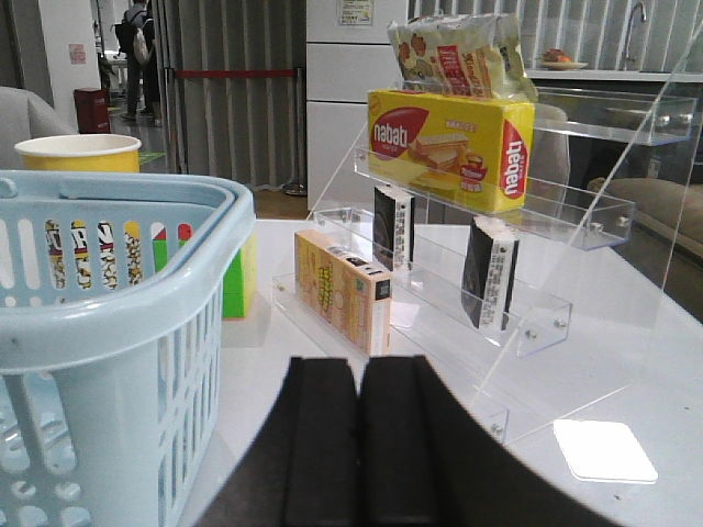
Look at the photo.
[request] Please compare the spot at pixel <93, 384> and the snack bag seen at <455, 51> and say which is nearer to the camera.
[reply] the spot at pixel <93, 384>
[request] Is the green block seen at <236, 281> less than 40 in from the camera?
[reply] yes
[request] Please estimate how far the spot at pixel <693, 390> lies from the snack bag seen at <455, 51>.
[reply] 14.6 in
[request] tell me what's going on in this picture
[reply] a gripper is facing a white table with a plastic basket and a clear tiered rack holding packaged goods, with people and cabinets in the background.
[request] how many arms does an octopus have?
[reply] eight arms
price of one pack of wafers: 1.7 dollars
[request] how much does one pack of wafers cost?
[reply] one pack of wafers costs 1.7 dollars.
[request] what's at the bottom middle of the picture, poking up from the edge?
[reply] it's a pair of dark gripper fingers.
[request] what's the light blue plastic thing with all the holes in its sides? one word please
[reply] basket
